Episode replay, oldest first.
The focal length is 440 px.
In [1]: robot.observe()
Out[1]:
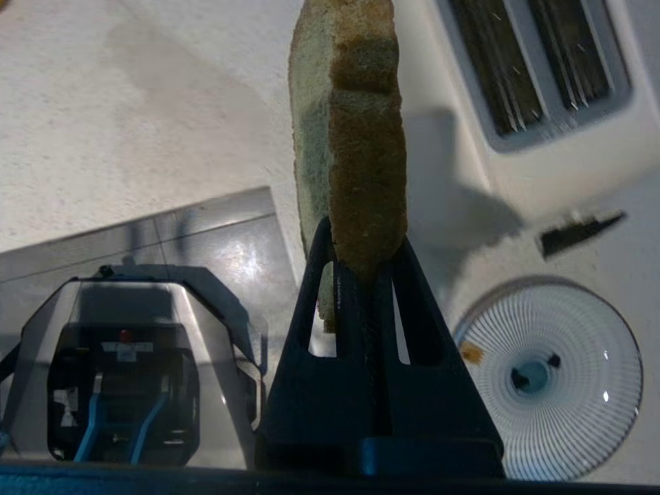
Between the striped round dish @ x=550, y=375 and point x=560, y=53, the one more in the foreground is point x=560, y=53.
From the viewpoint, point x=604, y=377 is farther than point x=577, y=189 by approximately 169 mm.
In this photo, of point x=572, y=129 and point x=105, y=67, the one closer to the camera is point x=572, y=129.
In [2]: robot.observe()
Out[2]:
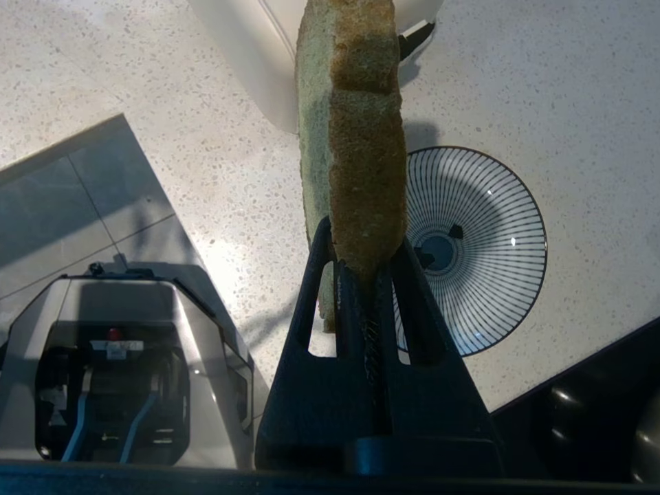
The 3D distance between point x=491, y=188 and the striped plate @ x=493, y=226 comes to 34 mm.
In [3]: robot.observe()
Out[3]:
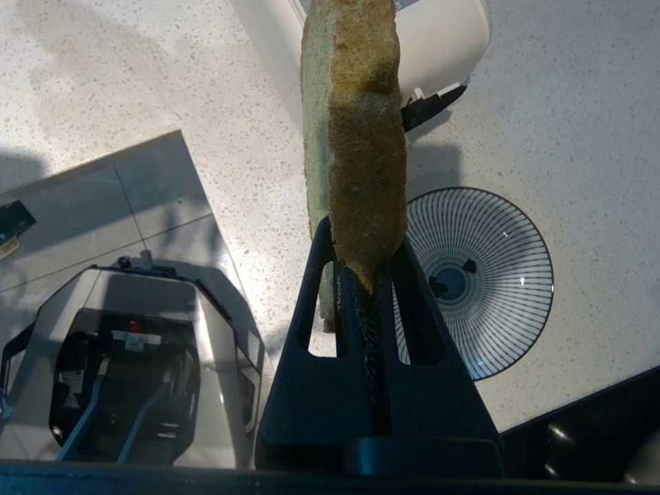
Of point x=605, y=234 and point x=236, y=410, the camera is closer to point x=605, y=234.
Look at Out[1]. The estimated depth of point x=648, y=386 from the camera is 433 mm.
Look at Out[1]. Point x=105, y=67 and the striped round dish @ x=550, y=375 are 477 mm apart.
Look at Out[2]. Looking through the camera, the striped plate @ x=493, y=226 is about 394 mm away.
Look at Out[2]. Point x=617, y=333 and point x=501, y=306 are 138 mm apart.
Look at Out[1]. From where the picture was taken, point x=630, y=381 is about 399 mm away.
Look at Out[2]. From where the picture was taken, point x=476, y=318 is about 394 mm away.
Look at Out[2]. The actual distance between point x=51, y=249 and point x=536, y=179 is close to 1212 mm.
